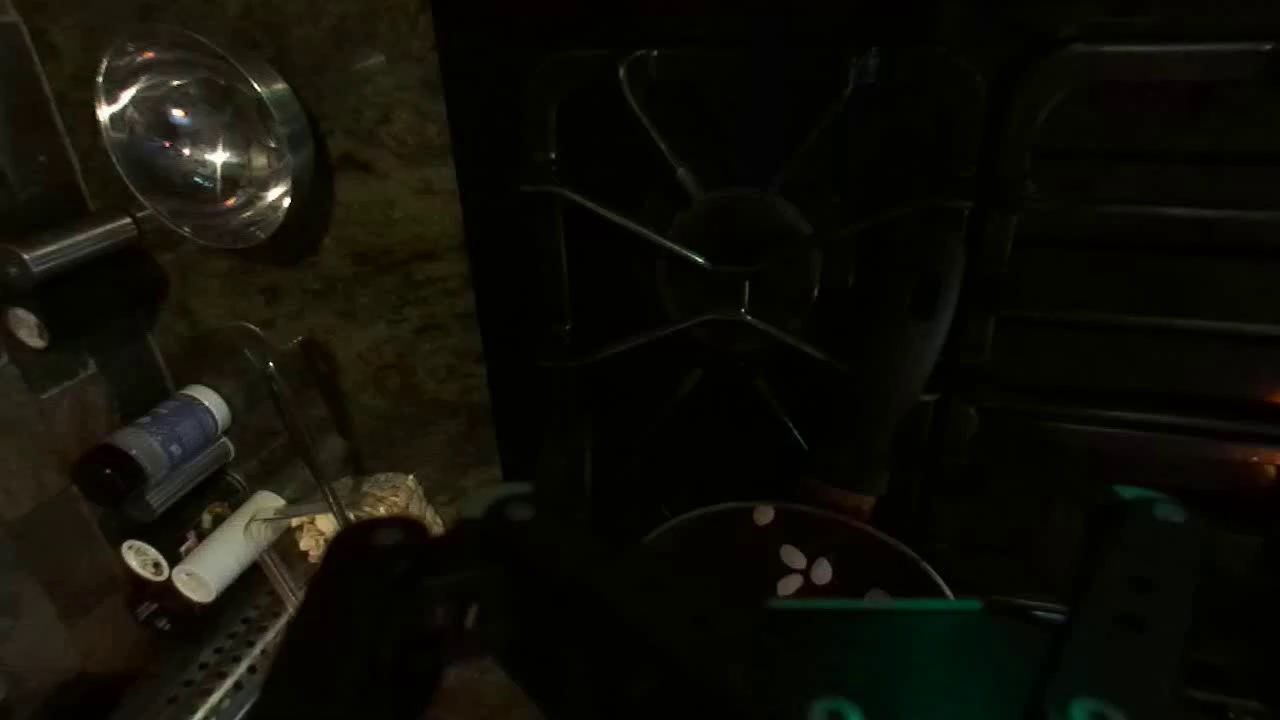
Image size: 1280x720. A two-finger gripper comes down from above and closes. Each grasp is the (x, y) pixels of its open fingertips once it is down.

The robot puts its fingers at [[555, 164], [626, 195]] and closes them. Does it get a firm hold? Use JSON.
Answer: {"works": false, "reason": "too_narrow"}

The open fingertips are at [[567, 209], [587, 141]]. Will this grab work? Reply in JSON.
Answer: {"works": true}

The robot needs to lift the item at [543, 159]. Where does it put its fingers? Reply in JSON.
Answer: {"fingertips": [[571, 209], [611, 148]]}

